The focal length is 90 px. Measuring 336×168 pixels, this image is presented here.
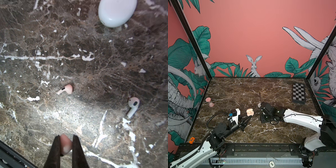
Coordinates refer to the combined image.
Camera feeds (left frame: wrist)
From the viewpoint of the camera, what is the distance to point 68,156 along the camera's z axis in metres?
0.18

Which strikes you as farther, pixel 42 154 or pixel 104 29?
pixel 42 154

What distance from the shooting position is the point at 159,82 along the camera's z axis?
0.541 feet

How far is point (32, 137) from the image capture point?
0.625ft

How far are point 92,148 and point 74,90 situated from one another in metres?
0.11

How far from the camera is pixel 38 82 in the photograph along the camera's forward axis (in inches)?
7.20

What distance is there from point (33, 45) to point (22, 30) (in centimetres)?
4.2

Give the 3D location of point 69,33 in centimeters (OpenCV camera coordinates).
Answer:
(-2.7, -8.6, 17.2)

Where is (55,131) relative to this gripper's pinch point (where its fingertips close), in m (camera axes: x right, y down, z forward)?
(-0.038, 0.038, 0.094)

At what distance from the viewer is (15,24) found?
0.593 ft

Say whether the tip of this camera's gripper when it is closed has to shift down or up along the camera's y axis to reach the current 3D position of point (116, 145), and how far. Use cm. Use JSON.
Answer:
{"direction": "down", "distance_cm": 4.8}

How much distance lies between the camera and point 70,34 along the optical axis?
0.565 feet

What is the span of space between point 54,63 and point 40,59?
1.25 inches

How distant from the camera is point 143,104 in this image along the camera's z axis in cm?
16.8

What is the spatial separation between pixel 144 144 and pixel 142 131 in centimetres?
2.1

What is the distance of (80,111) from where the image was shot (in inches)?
7.00

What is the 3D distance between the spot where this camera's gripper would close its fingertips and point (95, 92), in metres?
0.10

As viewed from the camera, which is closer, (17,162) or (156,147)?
(156,147)

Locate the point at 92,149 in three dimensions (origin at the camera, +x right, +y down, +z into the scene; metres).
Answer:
(0.014, 0.115, 0.179)

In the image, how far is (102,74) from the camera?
17.1cm

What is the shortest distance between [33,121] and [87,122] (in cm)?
11.9

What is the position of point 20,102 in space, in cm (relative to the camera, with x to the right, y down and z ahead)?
(-14.5, 3.9, 18.9)

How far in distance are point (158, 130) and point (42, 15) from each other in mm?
272

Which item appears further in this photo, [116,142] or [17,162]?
[17,162]

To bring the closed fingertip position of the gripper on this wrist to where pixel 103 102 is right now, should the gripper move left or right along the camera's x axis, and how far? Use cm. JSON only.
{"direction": "right", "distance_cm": 5.1}
